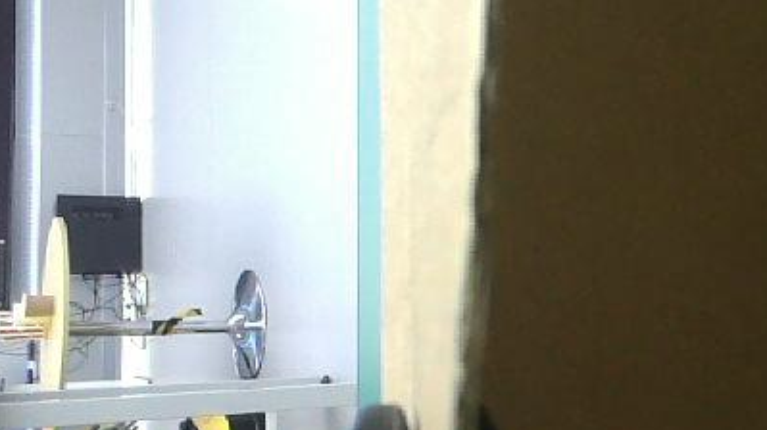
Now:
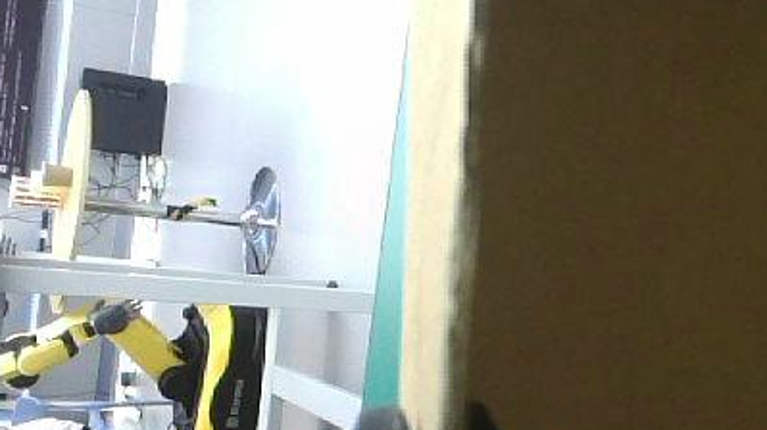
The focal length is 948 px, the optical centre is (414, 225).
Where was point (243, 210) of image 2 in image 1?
[229, 315]
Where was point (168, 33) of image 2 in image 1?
[138, 151]
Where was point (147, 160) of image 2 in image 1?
[128, 278]
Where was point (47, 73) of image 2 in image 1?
[20, 205]
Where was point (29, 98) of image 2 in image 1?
[5, 232]
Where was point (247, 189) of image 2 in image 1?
[230, 294]
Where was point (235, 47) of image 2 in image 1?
[204, 156]
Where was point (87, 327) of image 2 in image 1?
out of view
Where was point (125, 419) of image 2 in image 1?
out of view
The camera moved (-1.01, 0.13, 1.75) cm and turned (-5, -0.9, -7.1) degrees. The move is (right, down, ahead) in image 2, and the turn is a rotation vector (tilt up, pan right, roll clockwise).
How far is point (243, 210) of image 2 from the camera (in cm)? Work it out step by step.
Match in image 1: (229, 315)
Lens distortion: small
With the camera's turn undone = (229, 315) rotated by (5, 0.9, 7.1) degrees = (240, 210)
Parallax in x = 240 − 243 = -3 px, too small to triangulate
Estimated depth ≈ 383.3 cm
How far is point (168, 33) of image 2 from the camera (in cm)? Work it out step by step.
Match in image 1: (138, 151)
Lens distortion: small
With the camera's turn undone = (138, 151) rotated by (5, 0.9, 7.1) degrees = (167, 35)
Parallax in y = 35 − 33 = 2 px, too small to triangulate
Estimated depth ≈ 523.4 cm
